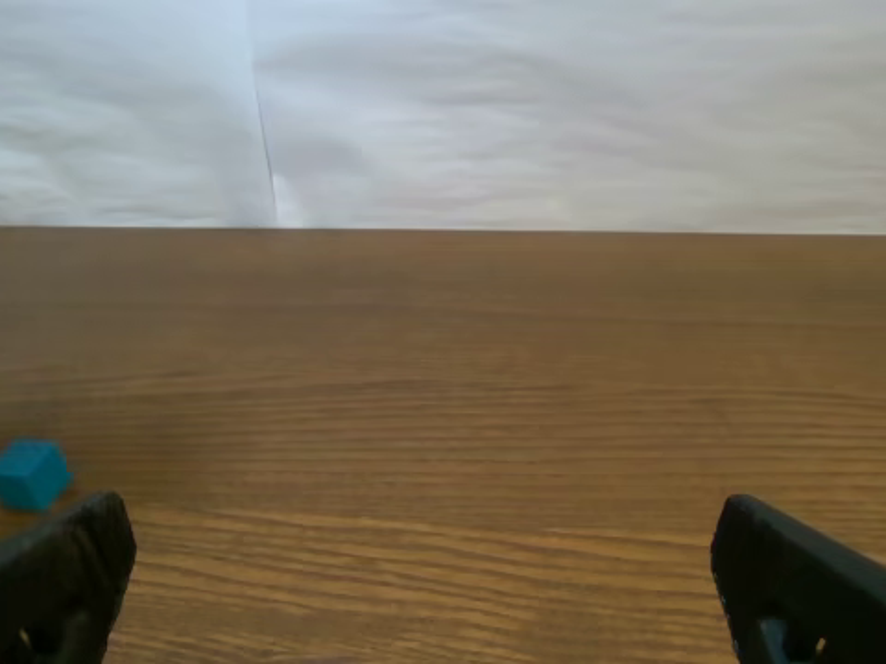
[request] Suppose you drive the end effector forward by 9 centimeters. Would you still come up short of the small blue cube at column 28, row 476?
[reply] Yes.
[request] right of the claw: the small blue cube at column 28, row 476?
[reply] No.
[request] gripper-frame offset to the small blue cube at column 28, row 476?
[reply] 21.0 centimeters to the left / 14.2 centimeters down / 16.9 centimeters forward.
